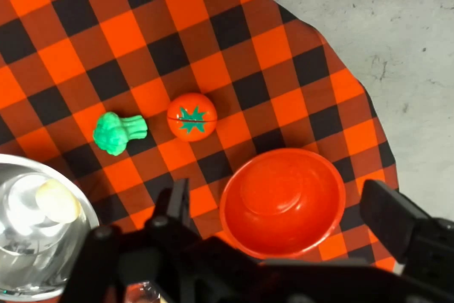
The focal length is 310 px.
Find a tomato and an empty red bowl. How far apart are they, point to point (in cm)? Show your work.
Tomato: pixel (192, 117), depth ≈ 36.2 cm
Empty red bowl: pixel (285, 204), depth ≈ 45.5 cm
Offset across the image ≈ 17.3 cm
Depth offset = 45.5 - 36.2 = 9.3 cm
Straight-line distance = sqrt(offset across the image^2 + depth offset^2) = sqrt(17.3^2 + 9.3^2) = 19.6 cm
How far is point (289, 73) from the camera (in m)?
0.391
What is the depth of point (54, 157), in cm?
41.3
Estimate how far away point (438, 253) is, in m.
0.093
